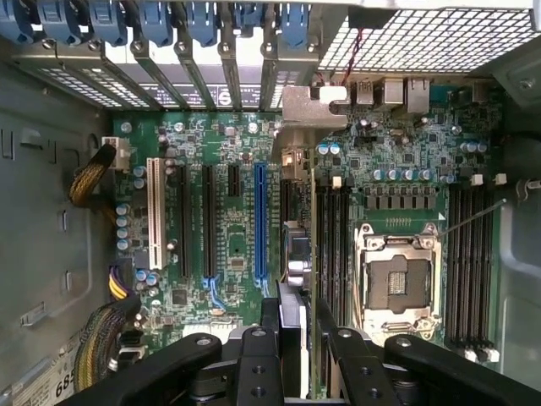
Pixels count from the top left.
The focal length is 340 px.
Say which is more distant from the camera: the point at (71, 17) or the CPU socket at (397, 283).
CPU socket at (397, 283)
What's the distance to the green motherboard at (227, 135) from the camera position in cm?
26.4
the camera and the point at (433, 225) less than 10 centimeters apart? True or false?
False.
